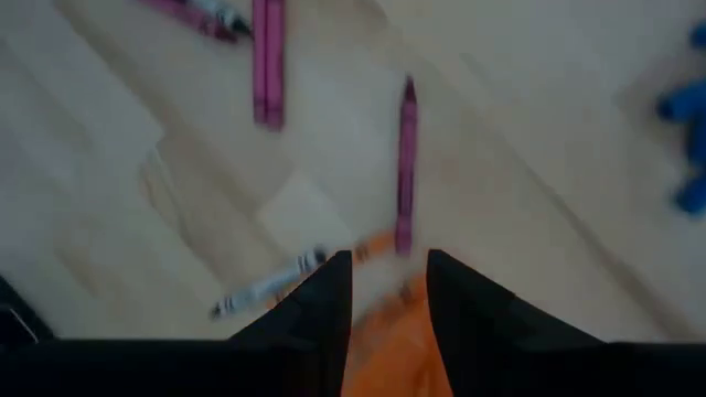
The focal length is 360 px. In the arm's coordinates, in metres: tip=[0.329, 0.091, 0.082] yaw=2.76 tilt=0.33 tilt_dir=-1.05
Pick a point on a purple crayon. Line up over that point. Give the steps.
Purple crayon: at (206, 29)
Spot straight below the gripper: (419, 209)
Offset right in the picture ≈ -0.121 m
Offset up in the picture ≈ 0.100 m
Picture right, in the arm's axes = (cos(yaw), sin(yaw)) = (cos(2.76), sin(2.76)) = (-0.928, 0.372)
Picture up, in the arm's axes = (-sin(yaw), cos(yaw)) = (-0.372, -0.928)
Move = offset right · picture right + offset up · picture up = -0.121 · (-0.928, 0.372) + 0.100 · (-0.372, -0.928) = (0.075, -0.138) m
Target = tip + move = (0.329, 0.091) + (0.075, -0.138) = (0.404, -0.047) m
Distance to move = √(0.075² + (-0.138)²) = 0.157 m
Lined up before the move (within 0.02 m)? 0.157 ≥ 0.02, so no
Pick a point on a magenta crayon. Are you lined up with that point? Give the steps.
Magenta crayon: at (408, 114)
Spot straight below the gripper: (419, 209)
Offset right in the picture ≈ -0.006 m
Offset up in the picture ≈ 0.050 m
Picture right, in the arm's axes = (cos(yaw), sin(yaw)) = (cos(2.76), sin(2.76)) = (-0.928, 0.372)
Picture up, in the arm's axes = (-sin(yaw), cos(yaw)) = (-0.372, -0.928)
Move = offset right · picture right + offset up · picture up = -0.006 · (-0.928, 0.372) + 0.050 · (-0.372, -0.928) = (-0.013, -0.049) m
Target = tip + move = (0.329, 0.091) + (-0.013, -0.049) = (0.316, 0.042) m
Distance to move = √((-0.013)² + (-0.049)²) = 0.051 m
Lined up (within 0.02 m)? 0.051 ≥ 0.02, so no
